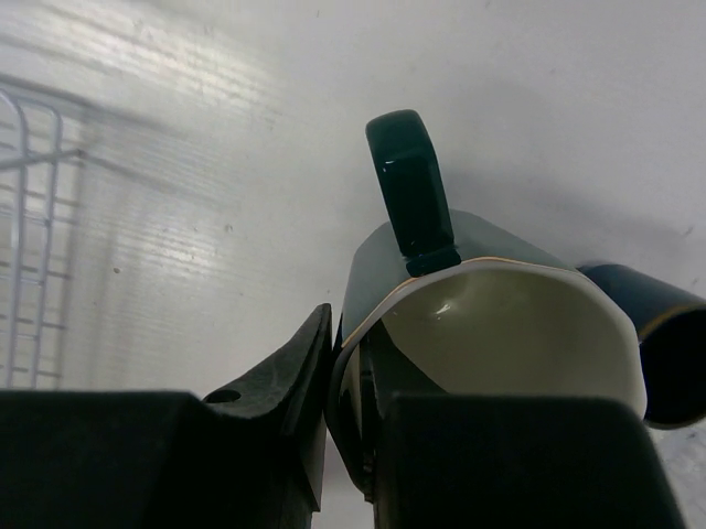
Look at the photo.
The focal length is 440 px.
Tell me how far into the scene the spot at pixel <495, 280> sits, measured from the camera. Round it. 17 centimetres.
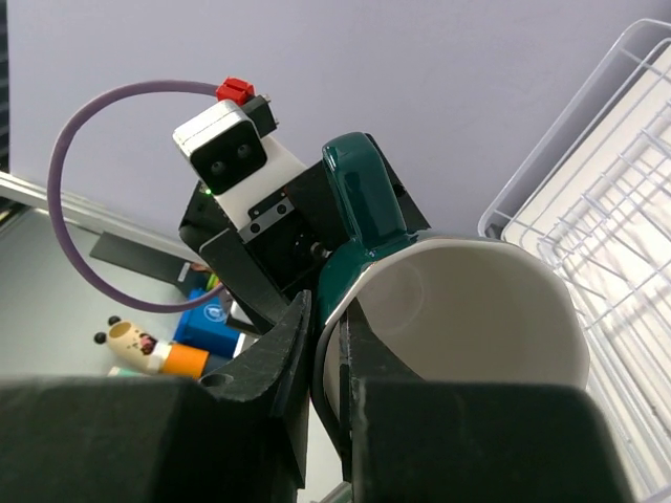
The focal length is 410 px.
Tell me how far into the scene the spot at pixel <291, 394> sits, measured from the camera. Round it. 6 centimetres.
